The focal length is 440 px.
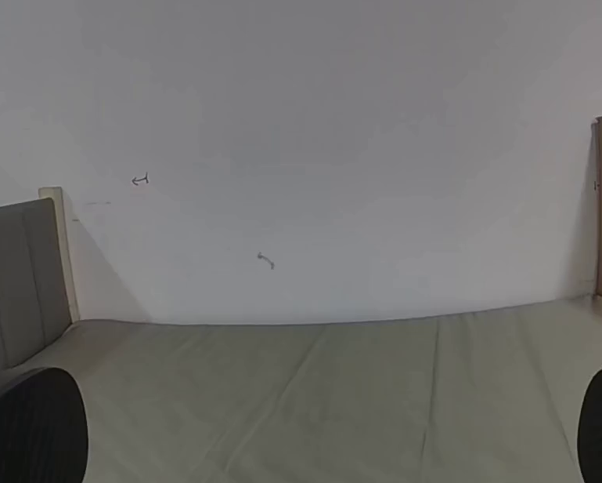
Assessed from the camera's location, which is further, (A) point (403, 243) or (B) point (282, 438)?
(A) point (403, 243)

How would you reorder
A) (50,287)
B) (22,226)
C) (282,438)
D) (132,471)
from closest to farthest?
(132,471) < (282,438) < (22,226) < (50,287)

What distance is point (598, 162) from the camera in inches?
40.82

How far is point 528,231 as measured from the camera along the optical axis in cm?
110.4

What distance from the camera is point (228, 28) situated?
1.052m

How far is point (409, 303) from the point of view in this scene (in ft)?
3.828

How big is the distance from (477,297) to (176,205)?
84.8cm

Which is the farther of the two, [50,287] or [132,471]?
[50,287]

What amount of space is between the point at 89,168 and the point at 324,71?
709 millimetres

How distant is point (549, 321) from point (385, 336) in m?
0.410

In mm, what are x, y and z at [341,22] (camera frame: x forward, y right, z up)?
(1026, 100, 552)

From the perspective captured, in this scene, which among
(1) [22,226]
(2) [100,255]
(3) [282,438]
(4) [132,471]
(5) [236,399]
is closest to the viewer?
(4) [132,471]

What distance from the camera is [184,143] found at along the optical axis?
1.126 m

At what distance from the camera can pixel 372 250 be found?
1144mm

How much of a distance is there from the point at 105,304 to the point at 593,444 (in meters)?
1.332

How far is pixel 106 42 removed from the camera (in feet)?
3.559

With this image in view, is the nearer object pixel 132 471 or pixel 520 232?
pixel 132 471

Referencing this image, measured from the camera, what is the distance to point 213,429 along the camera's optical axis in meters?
0.718

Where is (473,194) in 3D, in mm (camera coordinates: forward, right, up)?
(1095, 447, 111)

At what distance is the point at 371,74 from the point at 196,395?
2.767ft

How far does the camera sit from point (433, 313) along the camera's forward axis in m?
1.168

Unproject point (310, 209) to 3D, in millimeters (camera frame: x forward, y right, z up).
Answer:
(1135, 24, 80)

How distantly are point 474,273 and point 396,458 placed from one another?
661 mm
